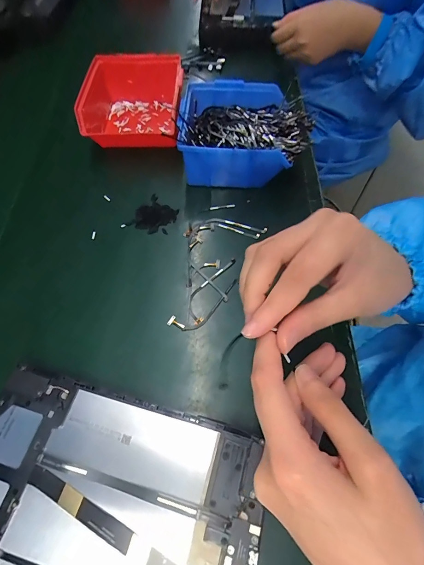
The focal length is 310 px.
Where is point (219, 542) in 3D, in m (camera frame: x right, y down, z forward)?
(0.005, 0.186, 0.221)

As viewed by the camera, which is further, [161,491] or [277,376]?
[161,491]

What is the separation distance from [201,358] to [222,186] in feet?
0.715

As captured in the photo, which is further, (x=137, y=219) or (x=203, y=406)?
(x=137, y=219)

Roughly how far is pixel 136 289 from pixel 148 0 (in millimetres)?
724

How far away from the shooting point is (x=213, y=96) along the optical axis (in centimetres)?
39.8

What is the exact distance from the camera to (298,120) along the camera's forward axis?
0.382 metres

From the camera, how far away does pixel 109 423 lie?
26.0 centimetres

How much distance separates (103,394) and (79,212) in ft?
0.764

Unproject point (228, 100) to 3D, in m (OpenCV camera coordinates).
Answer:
(0.021, -0.238, 0.402)

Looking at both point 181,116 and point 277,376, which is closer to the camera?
point 277,376

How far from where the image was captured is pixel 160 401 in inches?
11.09

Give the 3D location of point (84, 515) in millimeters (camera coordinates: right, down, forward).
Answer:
(-96, 176, 232)

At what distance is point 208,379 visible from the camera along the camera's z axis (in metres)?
0.291

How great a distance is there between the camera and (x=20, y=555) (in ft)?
0.733

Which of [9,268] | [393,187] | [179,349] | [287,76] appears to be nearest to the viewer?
[179,349]

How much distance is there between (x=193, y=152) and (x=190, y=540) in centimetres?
35.7

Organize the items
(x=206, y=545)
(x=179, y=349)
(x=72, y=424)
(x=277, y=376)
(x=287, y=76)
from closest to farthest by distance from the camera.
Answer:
1. (x=277, y=376)
2. (x=206, y=545)
3. (x=72, y=424)
4. (x=179, y=349)
5. (x=287, y=76)

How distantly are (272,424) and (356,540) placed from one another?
5.2cm

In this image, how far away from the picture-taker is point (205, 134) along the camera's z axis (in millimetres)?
390

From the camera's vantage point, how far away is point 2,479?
0.245 metres

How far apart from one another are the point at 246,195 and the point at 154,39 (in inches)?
24.11

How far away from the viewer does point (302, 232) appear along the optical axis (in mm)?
181
